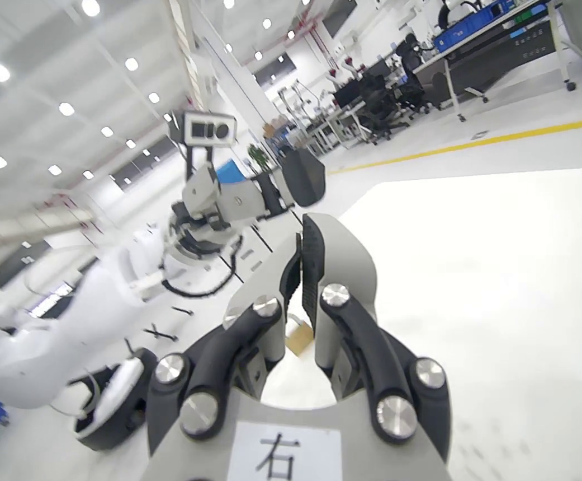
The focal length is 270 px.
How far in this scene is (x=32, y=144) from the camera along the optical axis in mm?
4305

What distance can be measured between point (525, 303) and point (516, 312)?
12mm

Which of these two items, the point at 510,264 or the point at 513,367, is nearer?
the point at 513,367

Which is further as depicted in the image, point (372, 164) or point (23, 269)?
point (23, 269)

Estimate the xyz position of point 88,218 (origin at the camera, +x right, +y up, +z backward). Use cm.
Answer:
(-462.1, 51.7, -598.5)

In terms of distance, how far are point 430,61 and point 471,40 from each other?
0.468 m

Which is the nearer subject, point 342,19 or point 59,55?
point 59,55

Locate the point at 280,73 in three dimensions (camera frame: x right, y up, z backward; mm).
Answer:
(-201, 4267, -6600)

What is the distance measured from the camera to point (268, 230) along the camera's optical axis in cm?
214.4

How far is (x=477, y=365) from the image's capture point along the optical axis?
0.731 feet

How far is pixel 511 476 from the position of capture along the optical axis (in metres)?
0.155

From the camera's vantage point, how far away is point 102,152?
19.319ft

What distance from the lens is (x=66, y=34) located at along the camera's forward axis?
3.275 metres

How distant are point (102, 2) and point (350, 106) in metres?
4.048

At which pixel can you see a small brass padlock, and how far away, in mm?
(298, 335), 402 mm

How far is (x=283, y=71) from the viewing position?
6.610 meters

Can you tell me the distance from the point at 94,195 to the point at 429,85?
701.2 centimetres

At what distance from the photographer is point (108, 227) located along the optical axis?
6.112 m
